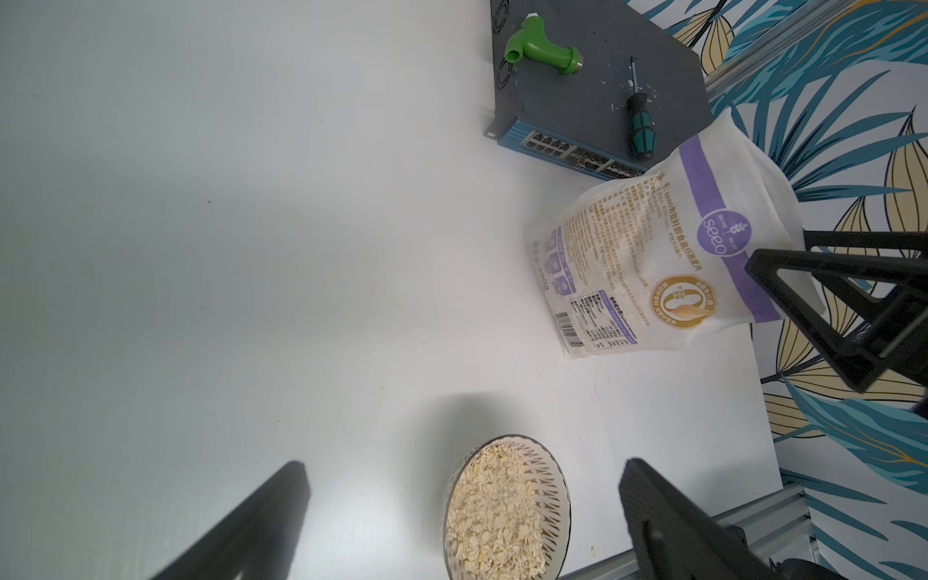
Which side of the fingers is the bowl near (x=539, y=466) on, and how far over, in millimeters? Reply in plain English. The left/right displacement of the bowl near (x=539, y=466) relative to the tool tip is 65 millimeters to the right.
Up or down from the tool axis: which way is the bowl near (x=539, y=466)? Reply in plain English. To aim directly at the bowl near (x=539, y=466), the end effector must shift, in its own frame, down.
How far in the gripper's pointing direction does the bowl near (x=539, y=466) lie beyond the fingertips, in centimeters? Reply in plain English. The axial distance from the jaws to the bowl near (x=539, y=466) is 11.9 centimeters.
